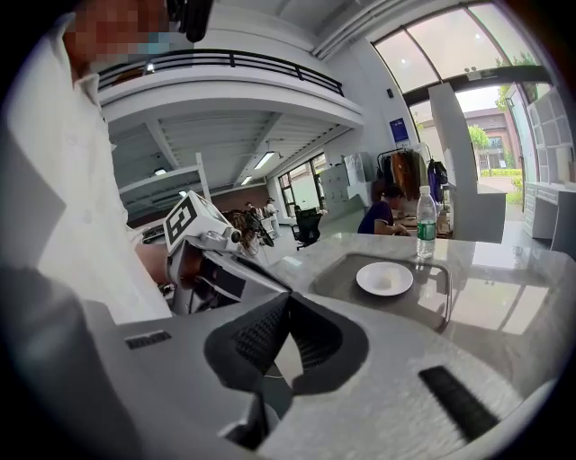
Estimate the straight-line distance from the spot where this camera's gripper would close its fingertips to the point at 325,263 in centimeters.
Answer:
44.7

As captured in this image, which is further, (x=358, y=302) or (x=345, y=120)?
(x=345, y=120)

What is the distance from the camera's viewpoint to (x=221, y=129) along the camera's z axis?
212.3 cm

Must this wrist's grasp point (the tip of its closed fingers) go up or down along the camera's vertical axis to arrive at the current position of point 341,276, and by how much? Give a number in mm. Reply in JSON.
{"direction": "down", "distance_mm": 117}

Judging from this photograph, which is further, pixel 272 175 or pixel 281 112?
pixel 272 175

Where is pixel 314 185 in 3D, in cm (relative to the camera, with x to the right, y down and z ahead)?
(86.5, -137.3, 464.1)

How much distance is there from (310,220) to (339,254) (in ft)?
6.957

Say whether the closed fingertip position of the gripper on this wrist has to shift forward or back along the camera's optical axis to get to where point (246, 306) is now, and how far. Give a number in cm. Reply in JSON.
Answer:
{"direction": "back", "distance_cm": 3.1}

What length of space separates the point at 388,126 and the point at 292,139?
241.9 cm

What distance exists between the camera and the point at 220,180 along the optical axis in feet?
14.451

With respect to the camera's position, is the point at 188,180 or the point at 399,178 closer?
the point at 188,180

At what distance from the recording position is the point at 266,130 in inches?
94.03

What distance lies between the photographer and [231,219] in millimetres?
2156

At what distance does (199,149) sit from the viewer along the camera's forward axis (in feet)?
8.058

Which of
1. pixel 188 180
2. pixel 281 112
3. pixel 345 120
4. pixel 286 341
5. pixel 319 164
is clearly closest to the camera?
pixel 286 341

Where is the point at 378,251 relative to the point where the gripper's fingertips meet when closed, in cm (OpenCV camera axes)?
(36.3, 5.6, 37.7)

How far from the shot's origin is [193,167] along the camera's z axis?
1120 millimetres

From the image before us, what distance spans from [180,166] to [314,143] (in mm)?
3850

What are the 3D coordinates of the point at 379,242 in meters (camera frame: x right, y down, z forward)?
(0.412, 0.083, 0.557)

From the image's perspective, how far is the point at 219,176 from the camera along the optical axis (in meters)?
4.357

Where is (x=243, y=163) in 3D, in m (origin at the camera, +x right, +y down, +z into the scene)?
(-1.526, -1.980, 4.094)

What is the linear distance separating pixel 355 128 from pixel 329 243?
340.9cm

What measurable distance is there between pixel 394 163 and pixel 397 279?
2629 millimetres

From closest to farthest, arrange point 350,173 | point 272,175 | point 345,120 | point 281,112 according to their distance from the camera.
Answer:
point 281,112 < point 345,120 < point 350,173 < point 272,175

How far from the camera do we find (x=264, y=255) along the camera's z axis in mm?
2565

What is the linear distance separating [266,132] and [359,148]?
2186mm

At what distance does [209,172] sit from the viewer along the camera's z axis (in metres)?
3.913
